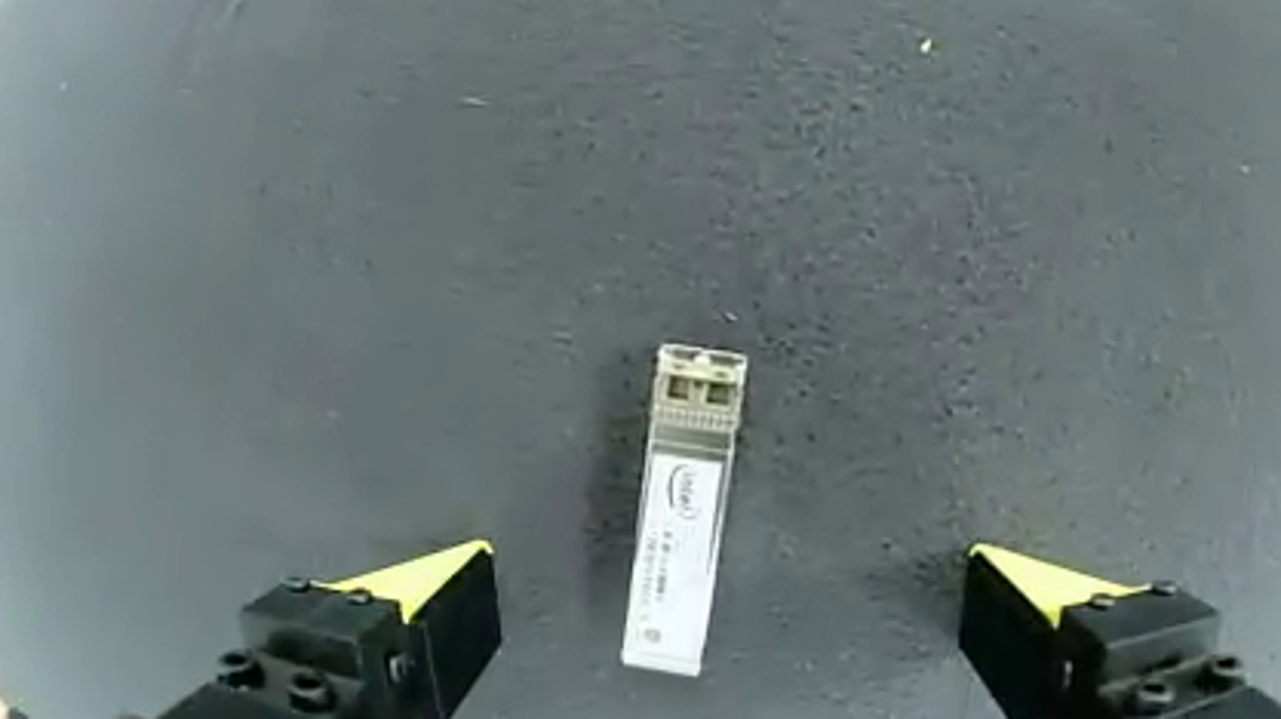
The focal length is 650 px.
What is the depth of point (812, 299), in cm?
11.1
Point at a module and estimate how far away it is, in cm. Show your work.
Pixel: (683, 542)
Endpoints: (640, 504), (722, 515)
Size in the image = √((722 − 640)² + (515 − 504)²) = 83 px
Physical size ≈ 1.4 cm
Distance = focal length × physical size / size in the image = 650 × 1.4 / 83 = 11.0 cm
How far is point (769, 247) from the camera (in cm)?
11.2
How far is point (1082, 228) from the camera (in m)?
0.108
